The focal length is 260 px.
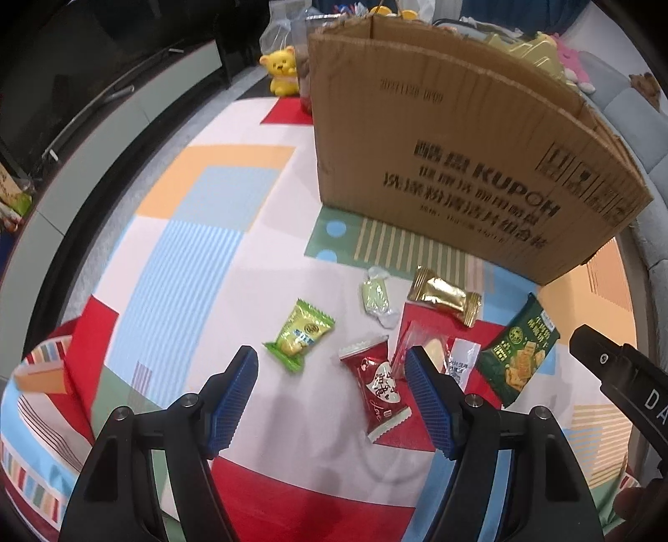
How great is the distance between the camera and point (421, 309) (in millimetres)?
184

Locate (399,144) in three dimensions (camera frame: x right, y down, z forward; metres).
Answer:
(0.041, -0.083, 0.133)

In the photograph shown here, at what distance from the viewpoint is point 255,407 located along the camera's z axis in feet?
0.524

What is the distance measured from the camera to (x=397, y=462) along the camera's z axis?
0.140 meters

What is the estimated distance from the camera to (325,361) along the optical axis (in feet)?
0.565

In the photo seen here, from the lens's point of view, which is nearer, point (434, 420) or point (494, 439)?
point (494, 439)

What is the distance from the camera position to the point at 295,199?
231 mm

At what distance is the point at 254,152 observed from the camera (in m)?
0.266

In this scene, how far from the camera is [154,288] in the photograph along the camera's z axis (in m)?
0.200

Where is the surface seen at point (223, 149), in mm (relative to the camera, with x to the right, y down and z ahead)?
(-138, -171, 275)

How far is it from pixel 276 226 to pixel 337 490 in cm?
21.7

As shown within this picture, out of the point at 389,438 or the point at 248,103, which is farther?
the point at 248,103

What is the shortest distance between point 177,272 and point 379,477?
0.235m

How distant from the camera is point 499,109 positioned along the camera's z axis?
0.082 m

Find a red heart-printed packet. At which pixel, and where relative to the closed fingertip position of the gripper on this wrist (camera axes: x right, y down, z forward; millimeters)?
(378,388), offset (29, 29, 15)

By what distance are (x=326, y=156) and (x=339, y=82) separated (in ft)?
0.204

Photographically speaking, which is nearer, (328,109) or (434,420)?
(434,420)

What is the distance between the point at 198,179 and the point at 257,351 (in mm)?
214
